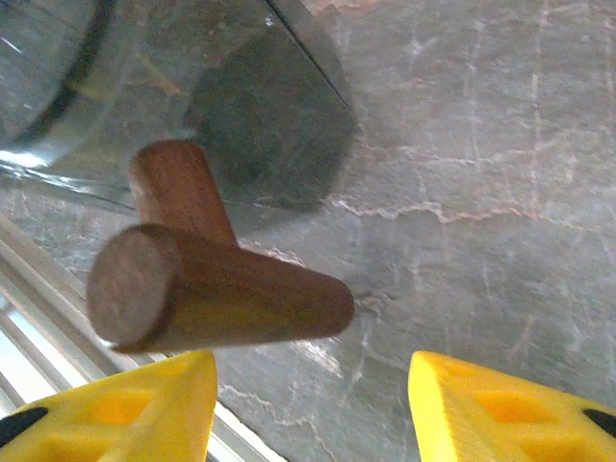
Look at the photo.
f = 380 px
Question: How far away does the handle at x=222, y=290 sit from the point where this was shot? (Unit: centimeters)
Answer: 6.0 cm

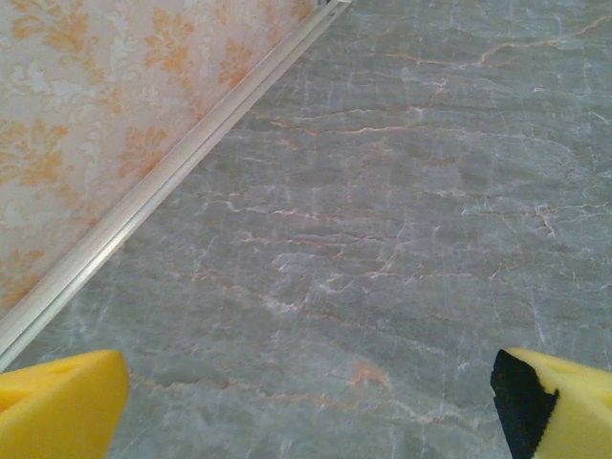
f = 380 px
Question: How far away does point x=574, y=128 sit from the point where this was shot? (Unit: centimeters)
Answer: 25.6 cm

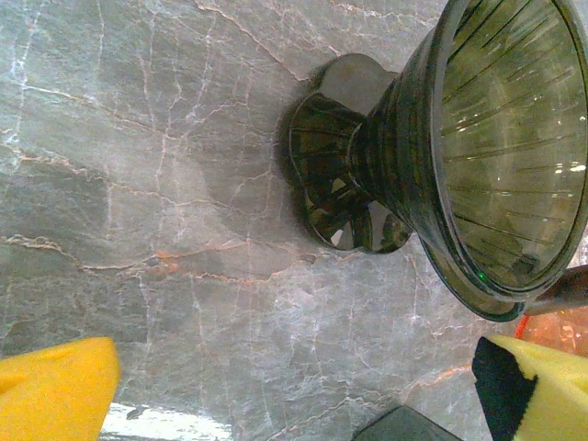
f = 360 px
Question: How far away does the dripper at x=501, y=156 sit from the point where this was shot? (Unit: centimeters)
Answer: 15.7 cm

